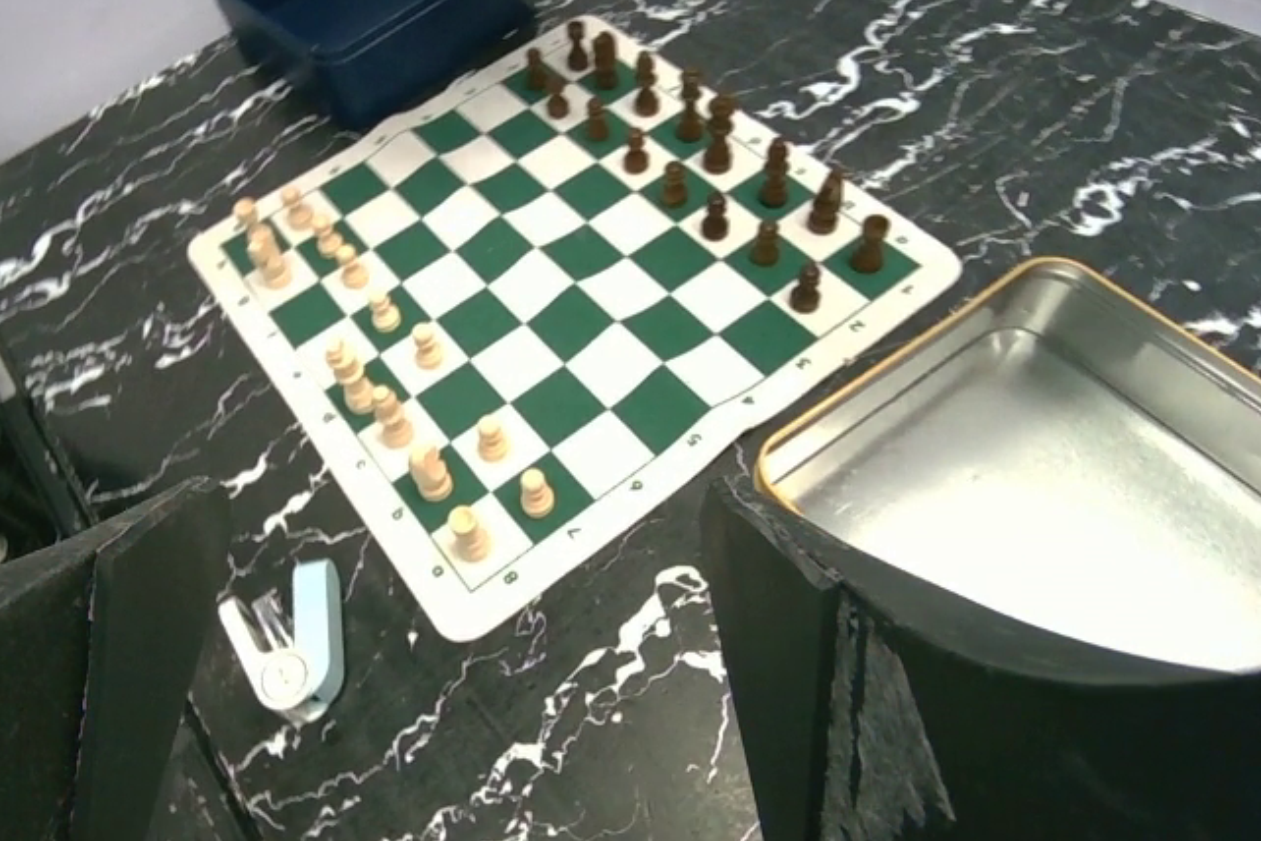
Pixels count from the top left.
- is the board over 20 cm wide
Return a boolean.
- True
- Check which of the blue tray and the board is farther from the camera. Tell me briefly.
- The blue tray is farther.
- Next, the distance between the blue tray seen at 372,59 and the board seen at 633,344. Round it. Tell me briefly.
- I'd say 27 cm.
